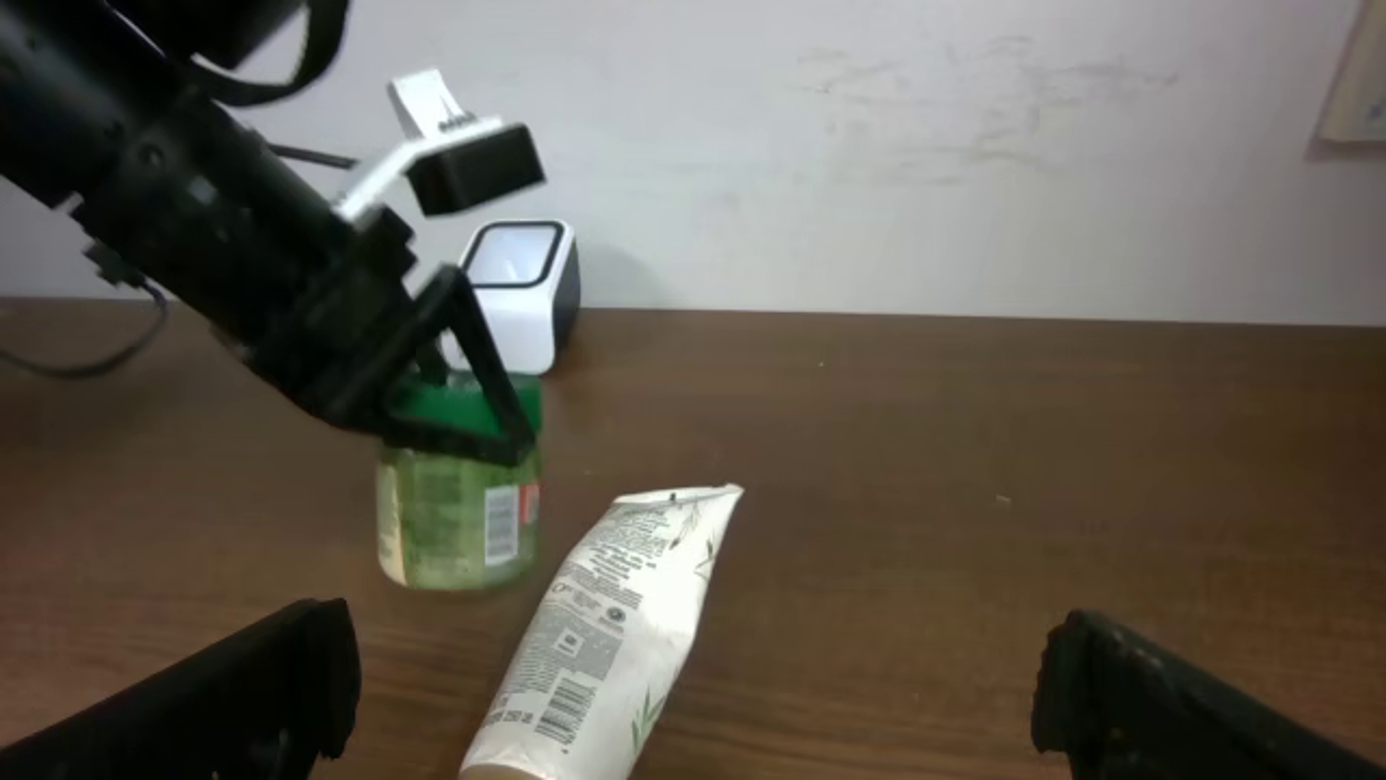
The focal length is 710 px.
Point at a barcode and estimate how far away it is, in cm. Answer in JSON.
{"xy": [559, 722], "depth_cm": 22.8}
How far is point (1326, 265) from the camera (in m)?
0.530
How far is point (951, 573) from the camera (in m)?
0.341
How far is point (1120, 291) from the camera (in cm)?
56.8
